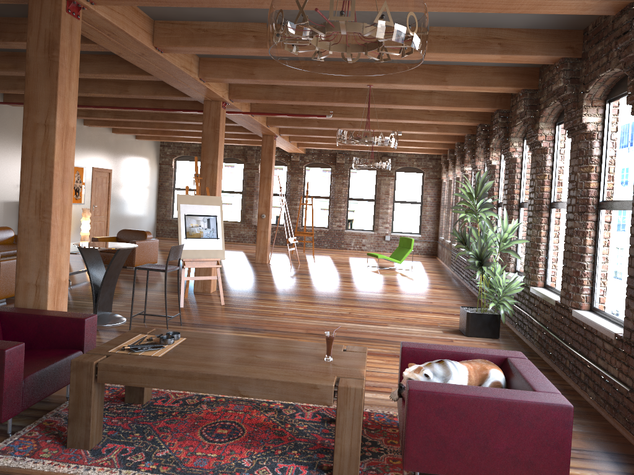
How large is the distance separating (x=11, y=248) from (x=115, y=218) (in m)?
5.87

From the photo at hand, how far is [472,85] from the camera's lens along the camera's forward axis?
6858 mm

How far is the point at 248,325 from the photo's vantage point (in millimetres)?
6754

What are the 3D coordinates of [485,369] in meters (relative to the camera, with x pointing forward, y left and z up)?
(3.48, -1.07, -1.00)

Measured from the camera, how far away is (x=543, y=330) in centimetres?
612

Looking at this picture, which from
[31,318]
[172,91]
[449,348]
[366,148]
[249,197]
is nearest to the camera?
[449,348]

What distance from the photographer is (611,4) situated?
12.9 feet

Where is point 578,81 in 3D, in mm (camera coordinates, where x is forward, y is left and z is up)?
(5328, -2541, 1273)

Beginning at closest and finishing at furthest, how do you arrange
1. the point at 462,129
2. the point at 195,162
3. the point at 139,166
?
the point at 195,162, the point at 462,129, the point at 139,166

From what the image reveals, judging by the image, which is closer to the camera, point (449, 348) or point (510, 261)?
point (449, 348)

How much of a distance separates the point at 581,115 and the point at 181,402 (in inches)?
173

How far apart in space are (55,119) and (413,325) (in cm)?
500

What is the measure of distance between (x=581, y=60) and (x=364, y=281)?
668 centimetres

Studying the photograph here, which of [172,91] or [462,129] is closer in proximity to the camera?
[172,91]

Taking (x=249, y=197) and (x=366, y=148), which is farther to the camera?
(x=249, y=197)

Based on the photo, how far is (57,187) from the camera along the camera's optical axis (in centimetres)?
445

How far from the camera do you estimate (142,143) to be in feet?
55.9

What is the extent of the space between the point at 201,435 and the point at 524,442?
197cm

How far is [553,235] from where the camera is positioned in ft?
21.3

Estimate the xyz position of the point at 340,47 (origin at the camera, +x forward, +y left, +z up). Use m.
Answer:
(2.94, -0.12, 0.88)

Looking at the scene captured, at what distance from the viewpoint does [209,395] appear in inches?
168

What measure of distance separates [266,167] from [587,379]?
9416 millimetres

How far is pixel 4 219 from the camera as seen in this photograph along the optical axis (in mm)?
10965
